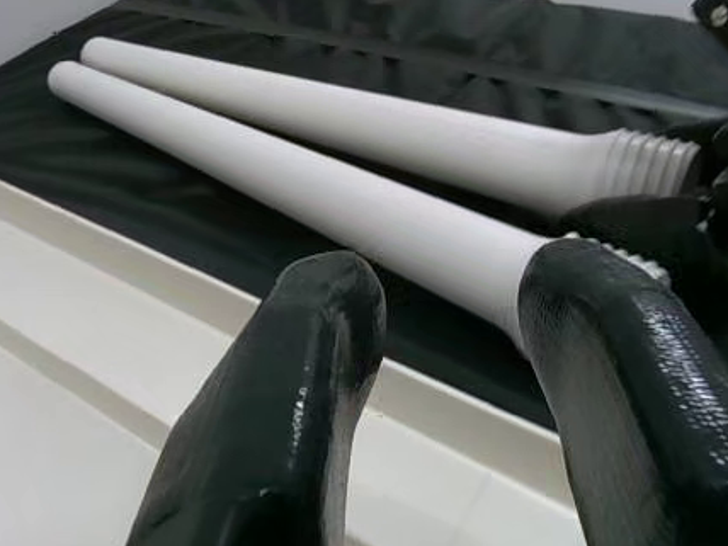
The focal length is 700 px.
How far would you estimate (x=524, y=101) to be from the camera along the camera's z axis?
377 mm

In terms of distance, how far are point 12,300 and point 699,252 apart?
267 mm

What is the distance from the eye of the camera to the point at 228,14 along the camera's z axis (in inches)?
20.71

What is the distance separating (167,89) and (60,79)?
7.6 centimetres

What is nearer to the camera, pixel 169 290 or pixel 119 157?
pixel 169 290

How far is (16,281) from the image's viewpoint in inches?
11.92

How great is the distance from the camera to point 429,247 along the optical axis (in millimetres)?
264

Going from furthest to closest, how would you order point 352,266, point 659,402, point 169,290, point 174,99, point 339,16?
1. point 339,16
2. point 174,99
3. point 169,290
4. point 352,266
5. point 659,402

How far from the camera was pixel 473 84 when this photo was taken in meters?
0.40

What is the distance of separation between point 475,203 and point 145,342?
0.515 ft

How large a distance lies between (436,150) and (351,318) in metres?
0.25

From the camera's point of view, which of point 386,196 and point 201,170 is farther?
point 201,170

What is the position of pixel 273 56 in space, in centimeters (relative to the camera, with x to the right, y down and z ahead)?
(-6.2, -14.7, 46.3)

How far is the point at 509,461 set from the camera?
20.4 cm

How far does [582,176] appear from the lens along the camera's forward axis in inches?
10.67

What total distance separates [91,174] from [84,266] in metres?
0.11

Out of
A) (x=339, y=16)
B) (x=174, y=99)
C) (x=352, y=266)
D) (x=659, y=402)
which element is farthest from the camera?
(x=339, y=16)

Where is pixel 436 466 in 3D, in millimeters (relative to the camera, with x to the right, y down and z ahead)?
(22, 58, 213)

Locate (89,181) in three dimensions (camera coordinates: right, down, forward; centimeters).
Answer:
(-15.4, -5.2, 39.0)

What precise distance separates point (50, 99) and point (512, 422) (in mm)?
406

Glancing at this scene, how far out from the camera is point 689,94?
0.36 meters

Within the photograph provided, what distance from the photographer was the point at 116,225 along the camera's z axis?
0.35m
